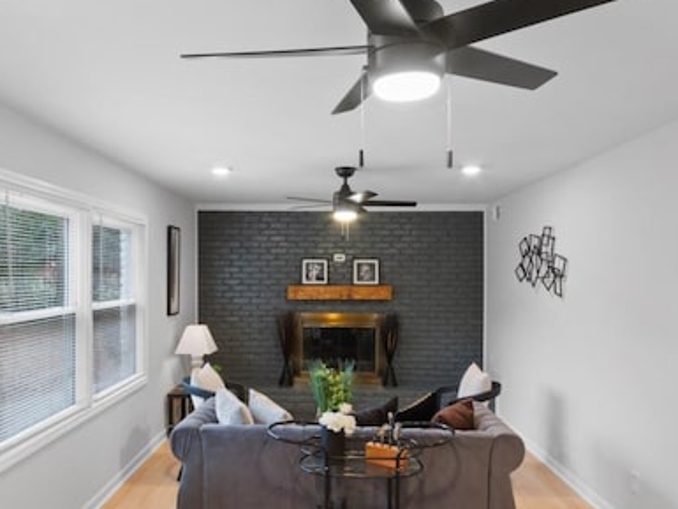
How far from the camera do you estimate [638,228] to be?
3.55m

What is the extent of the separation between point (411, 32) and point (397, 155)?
2830mm

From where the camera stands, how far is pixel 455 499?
10.6ft

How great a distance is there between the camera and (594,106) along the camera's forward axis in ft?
9.44

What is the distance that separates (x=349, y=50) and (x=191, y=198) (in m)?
5.24

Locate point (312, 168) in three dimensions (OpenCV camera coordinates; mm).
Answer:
(-206, -670, 4489)

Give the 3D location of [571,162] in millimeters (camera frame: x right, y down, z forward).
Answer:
(1735, -687, 4366)

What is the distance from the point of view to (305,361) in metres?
6.85

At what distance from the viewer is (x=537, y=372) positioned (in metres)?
5.26

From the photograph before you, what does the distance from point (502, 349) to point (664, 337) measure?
10.0 ft

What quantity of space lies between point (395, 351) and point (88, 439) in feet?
12.5

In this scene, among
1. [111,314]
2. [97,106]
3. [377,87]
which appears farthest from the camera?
[111,314]

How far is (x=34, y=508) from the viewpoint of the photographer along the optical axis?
309cm

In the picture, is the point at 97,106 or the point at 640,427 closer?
the point at 97,106

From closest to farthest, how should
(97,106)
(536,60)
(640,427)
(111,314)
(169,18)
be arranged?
(169,18), (536,60), (97,106), (640,427), (111,314)

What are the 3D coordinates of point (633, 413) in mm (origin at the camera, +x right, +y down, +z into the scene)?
(1798, 968, 3590)

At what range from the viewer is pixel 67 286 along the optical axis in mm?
3720

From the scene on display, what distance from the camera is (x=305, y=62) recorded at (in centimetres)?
221

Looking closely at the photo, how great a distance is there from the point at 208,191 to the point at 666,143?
159 inches

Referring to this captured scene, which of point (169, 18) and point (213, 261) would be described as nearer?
point (169, 18)

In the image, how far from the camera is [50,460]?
3264 mm

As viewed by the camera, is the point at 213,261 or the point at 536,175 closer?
the point at 536,175

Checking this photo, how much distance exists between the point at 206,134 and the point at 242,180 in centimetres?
171
